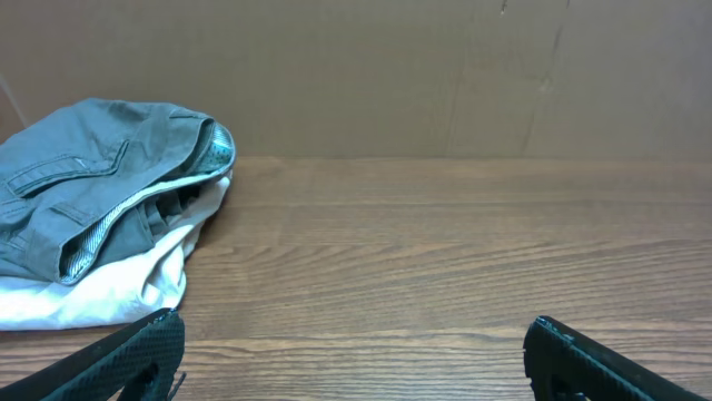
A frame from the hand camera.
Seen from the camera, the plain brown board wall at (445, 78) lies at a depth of 56.4 cm.
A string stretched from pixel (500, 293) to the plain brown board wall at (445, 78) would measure 35.3 cm.
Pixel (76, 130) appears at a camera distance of 40.6 cm.
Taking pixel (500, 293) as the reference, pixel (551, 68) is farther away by 22.0 cm.
